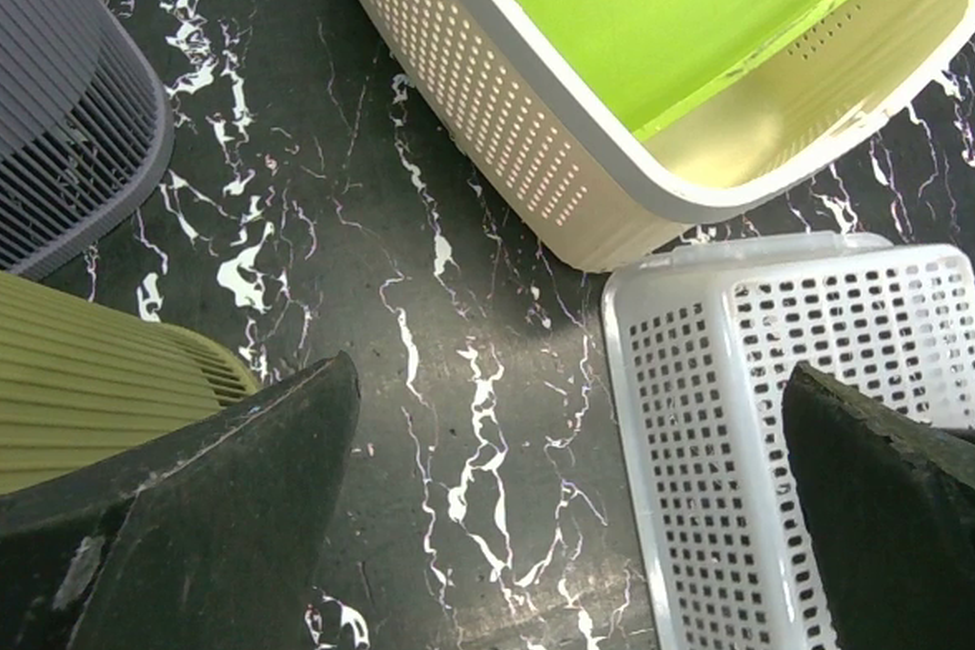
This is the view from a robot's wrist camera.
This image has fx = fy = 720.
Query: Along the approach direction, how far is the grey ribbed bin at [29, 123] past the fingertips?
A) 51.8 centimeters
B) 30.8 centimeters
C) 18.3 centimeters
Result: C)
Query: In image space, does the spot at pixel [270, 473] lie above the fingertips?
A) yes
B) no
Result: B)
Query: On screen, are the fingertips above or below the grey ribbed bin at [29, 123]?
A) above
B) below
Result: B)
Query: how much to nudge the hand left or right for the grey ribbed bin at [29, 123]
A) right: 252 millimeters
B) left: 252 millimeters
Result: B)
